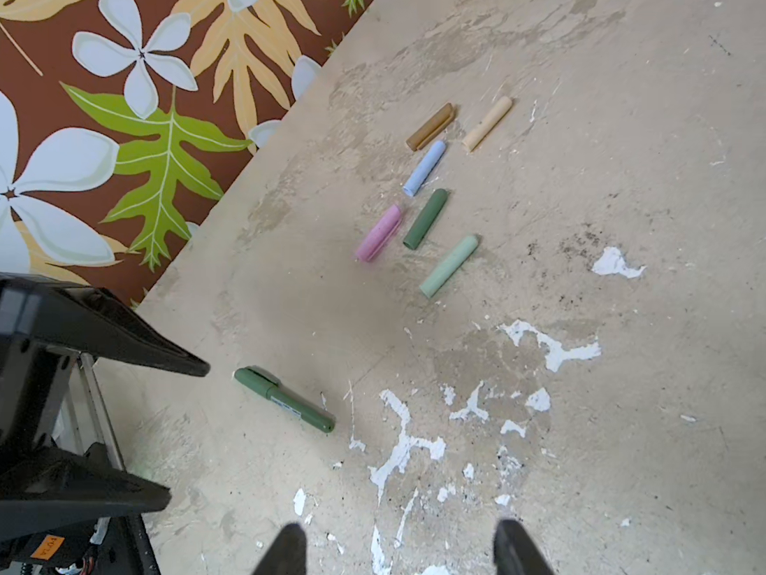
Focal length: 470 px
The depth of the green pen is 17.1 inches.
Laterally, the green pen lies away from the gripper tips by 4.9 inches left.
